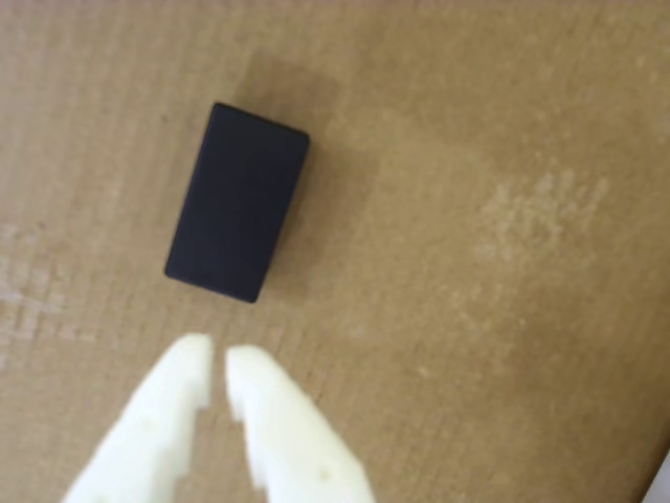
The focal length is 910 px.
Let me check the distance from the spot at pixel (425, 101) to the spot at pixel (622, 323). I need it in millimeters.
It's about 70mm.
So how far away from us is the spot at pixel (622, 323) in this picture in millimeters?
About 211mm.
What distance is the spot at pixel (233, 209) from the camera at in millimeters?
Depth: 179mm.
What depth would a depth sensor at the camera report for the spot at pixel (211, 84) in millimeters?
193mm.
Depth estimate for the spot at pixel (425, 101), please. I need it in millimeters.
Somewhere near 196mm.
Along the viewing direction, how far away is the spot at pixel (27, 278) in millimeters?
It's 198mm away.
